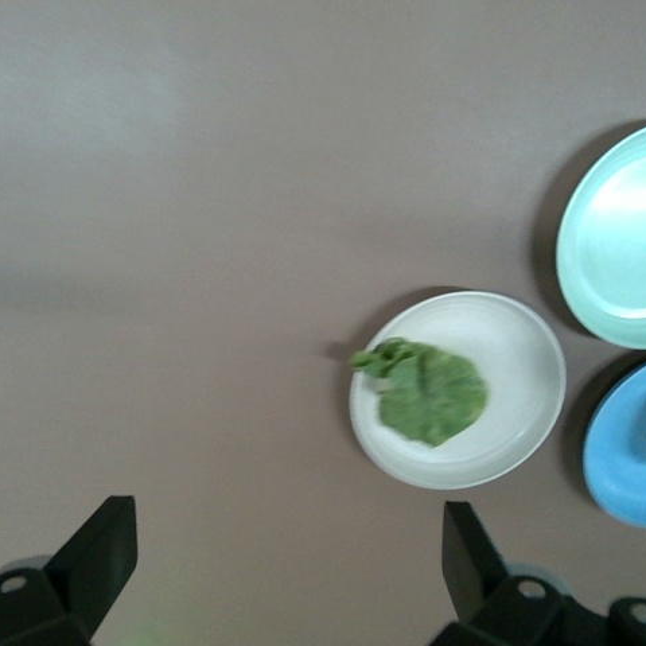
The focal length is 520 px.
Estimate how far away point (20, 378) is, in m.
0.48
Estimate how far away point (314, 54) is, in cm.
41.0
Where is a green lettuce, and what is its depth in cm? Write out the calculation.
Pixel: (431, 389)
Endpoints: (378, 409), (467, 359)
Size in pixels = √((467 - 378)² + (409 - 359)²) = 102 px
Physical size ≈ 9.5 cm
Depth = focal length · physical size / size in pixels = 520 · 9.5 / 102 = 48.4 cm
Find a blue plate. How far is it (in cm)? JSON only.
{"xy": [629, 481], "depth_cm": 53.6}
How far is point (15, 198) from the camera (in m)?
0.43
